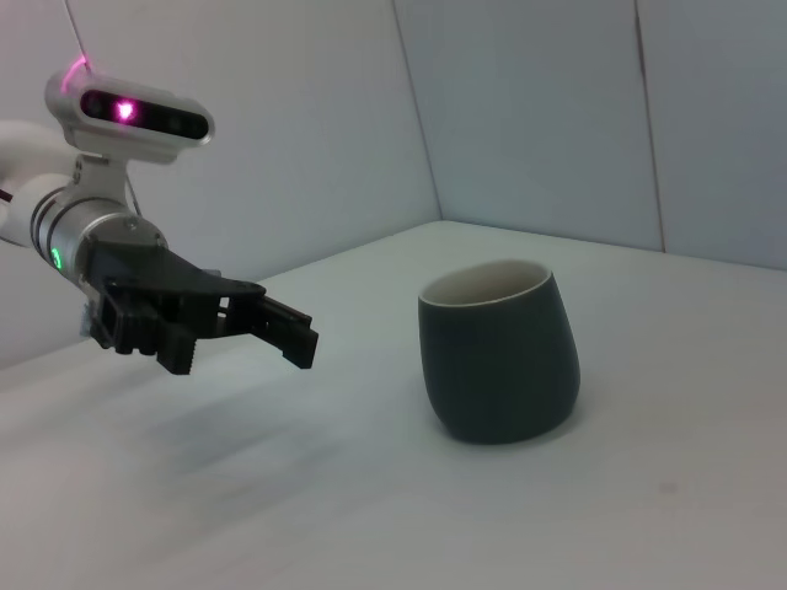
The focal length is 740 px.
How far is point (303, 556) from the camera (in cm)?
37.9
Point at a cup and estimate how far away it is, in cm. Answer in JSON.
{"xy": [498, 349], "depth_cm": 42.7}
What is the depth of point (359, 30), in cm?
95.3
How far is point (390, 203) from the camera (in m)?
1.016
